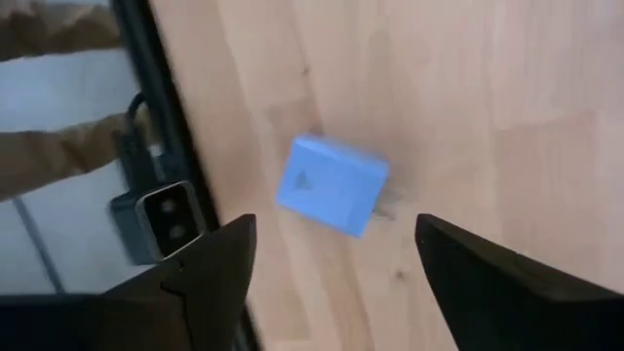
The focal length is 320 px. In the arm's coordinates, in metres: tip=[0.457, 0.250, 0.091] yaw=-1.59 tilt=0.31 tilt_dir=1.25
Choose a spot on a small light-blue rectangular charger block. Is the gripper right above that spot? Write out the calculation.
Small light-blue rectangular charger block: at (334, 175)
Going straight down, the gripper lands at: (366, 178)
Gap right in the picture ≈ -0.017 m
Gap up in the picture ≈ 0.001 m
Picture right, in the arm's axes = (cos(yaw), sin(yaw)) = (cos(-1.59), sin(-1.59)) = (-0.019, -1.000)
Picture up, in the arm's axes = (-sin(yaw), cos(yaw)) = (1.000, -0.019)
Move = gap right × picture right + gap up × picture up = -0.017 × (-0.019, -1.000) + 0.001 × (1.000, -0.019) = (0.001, 0.017) m
Goal = tip + move = (0.457, 0.250) + (0.001, 0.017) = (0.458, 0.267) m
Length of the move = √(0.001² + 0.017²) = 0.017 m
Lined up (within 0.02 m)? 0.017 < 0.02, so yes
